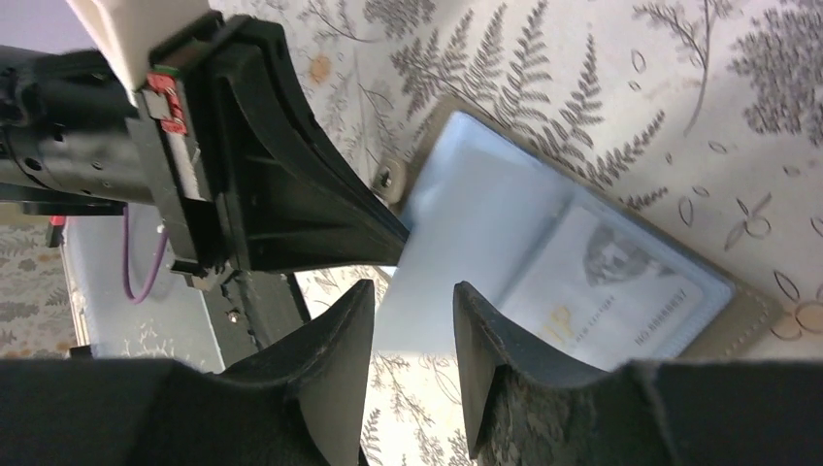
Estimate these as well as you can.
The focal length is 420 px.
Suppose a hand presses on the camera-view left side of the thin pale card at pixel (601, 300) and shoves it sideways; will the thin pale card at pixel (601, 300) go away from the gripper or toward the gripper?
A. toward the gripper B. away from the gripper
B.
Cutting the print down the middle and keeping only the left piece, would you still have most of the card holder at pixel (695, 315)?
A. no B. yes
A.
